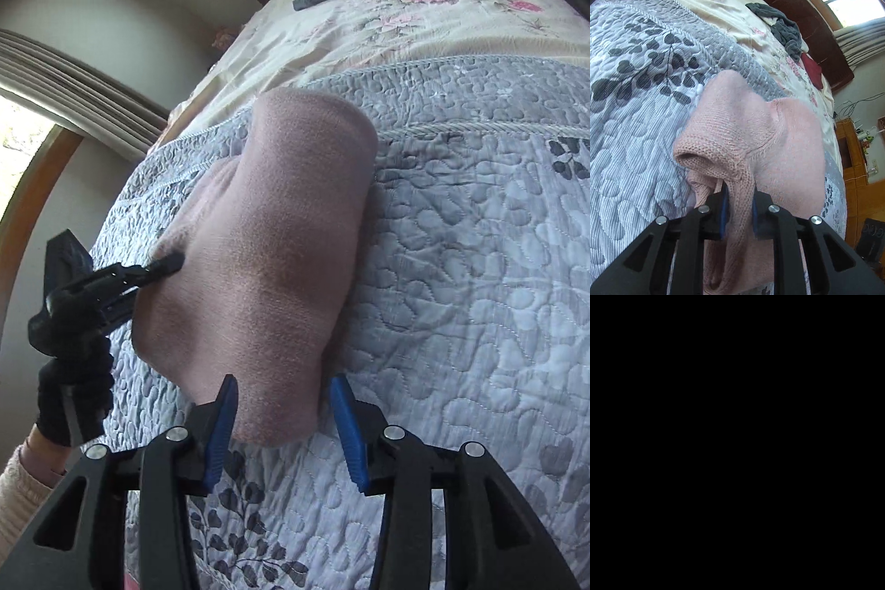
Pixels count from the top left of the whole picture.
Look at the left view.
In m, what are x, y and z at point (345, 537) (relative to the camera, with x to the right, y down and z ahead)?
(0.034, 0.151, 0.123)

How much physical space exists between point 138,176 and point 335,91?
1.808ft

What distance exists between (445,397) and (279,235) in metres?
0.136

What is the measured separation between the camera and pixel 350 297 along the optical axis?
205mm

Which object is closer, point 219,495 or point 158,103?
point 219,495

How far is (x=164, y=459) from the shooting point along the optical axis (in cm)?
6.1

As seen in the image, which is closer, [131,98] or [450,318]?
[450,318]

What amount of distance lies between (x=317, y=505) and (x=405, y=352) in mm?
116

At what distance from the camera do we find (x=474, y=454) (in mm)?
61

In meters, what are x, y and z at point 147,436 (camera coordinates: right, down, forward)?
(-0.174, 0.166, 0.266)

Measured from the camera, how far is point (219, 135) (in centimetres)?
42.7

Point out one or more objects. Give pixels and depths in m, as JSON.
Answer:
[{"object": "bedspread", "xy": [488, 295], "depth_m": 0.144}]

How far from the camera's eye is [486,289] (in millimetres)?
147

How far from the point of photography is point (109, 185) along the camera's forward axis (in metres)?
1.063

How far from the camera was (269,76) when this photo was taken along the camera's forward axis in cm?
43.3

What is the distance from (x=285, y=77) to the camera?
41.0 cm

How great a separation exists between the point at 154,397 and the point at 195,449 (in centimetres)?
26.2
